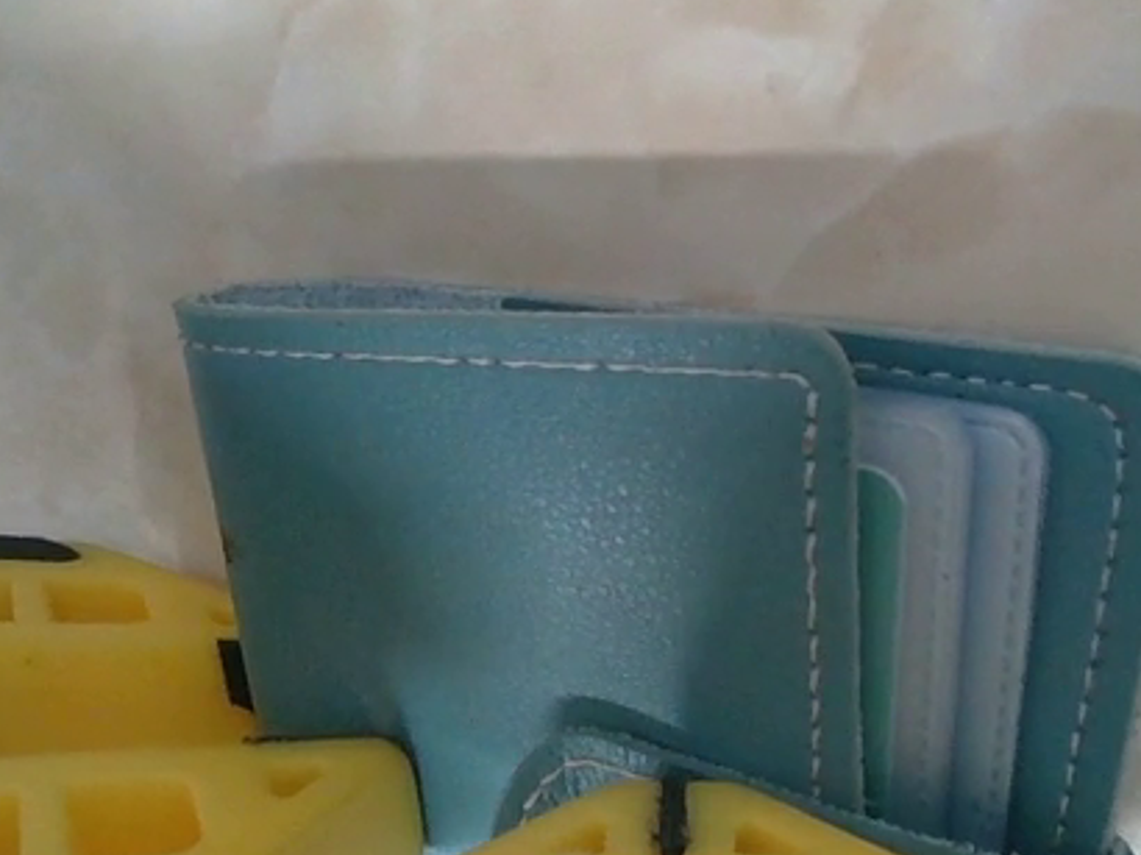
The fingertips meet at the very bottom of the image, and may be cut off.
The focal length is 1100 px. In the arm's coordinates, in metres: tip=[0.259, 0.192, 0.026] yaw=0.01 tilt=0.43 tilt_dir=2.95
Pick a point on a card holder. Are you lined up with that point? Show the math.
Card holder: pixel (530, 527)
Going straight down, the gripper lands at: (751, 722)
Error right in the image ~ -0.016 m
Error up in the image ~ 0.025 m
Image right, in the arm's axes = (cos(yaw), sin(yaw)) = (cos(0.01), sin(0.01)) = (1.000, 0.010)
Image up, in the arm's axes = (-sin(yaw), cos(yaw)) = (-0.010, 1.000)
Move = error right * image right + error up * image up = -0.016 * (1.000, 0.010) + 0.025 * (-0.010, 1.000) = (-0.016, 0.025) m
Goal = tip + move = (0.259, 0.192) + (-0.016, 0.025) = (0.243, 0.217) m
Distance to move = sqrt((-0.016)**2 + 0.025**2) = 0.030 m
Lined up (within 0.02 m)? 0.030 >= 0.02, so no
